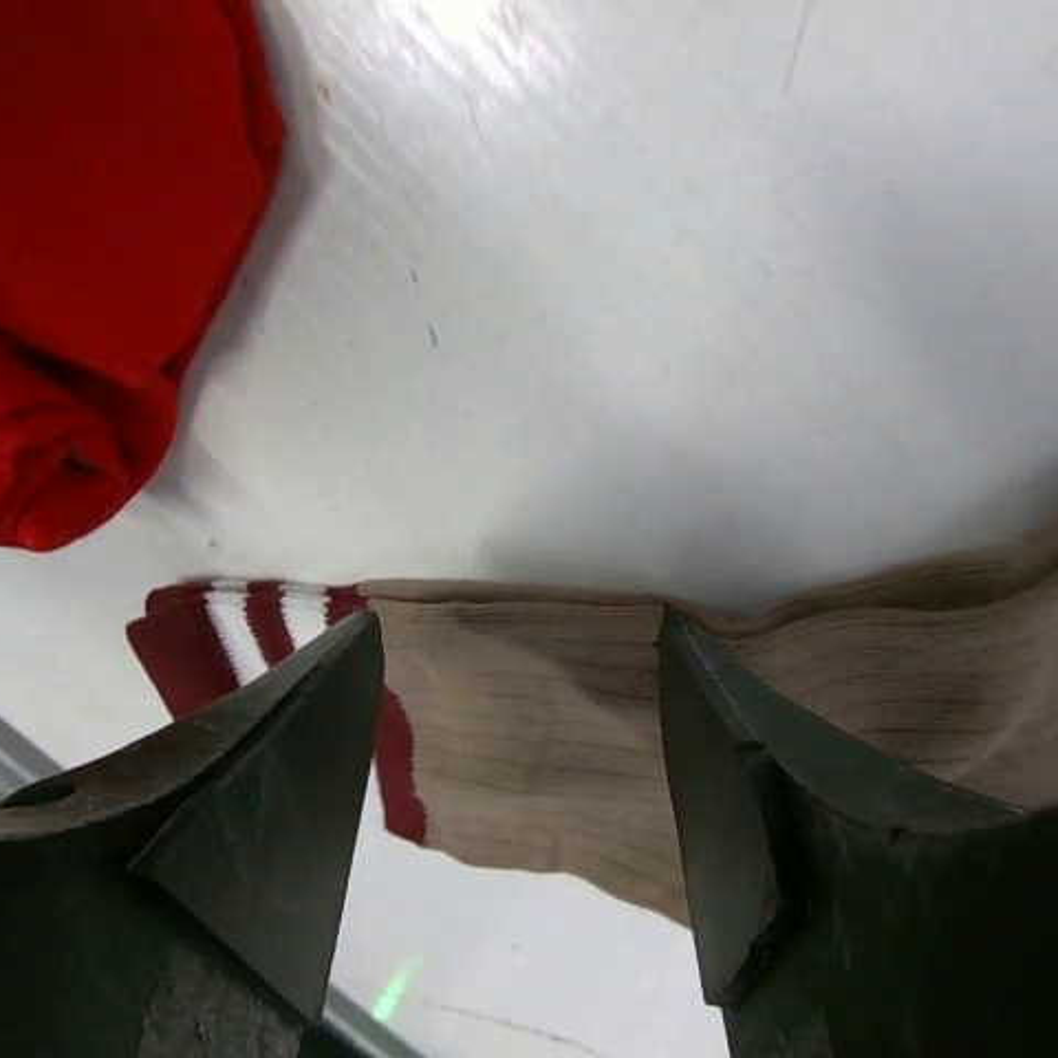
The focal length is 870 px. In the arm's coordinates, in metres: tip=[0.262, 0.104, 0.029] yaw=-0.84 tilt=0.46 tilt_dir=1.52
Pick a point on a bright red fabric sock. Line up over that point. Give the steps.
Bright red fabric sock: pixel (76, 155)
Going straight down, the gripper lands at: (549, 578)
Gap right in the picture: about -0.077 m
Gap up in the picture: about 0.073 m
Picture right, in the arm's axes = (cos(yaw), sin(yaw)) = (cos(-0.84), sin(-0.84)) = (0.667, -0.745)
Picture up, in the arm's axes = (-sin(yaw), cos(yaw)) = (0.745, 0.667)
Move = gap right * picture right + gap up * picture up = -0.077 * (0.667, -0.745) + 0.073 * (0.745, 0.667) = (0.003, 0.106) m
New position = tip + move = (0.262, 0.104) + (0.003, 0.106) = (0.265, 0.210) m
Length of the move = sqrt(0.003^2 + 0.106^2) = 0.106 m
Lined up to begin with (within 0.02 m)? 0.106 >= 0.02, so no
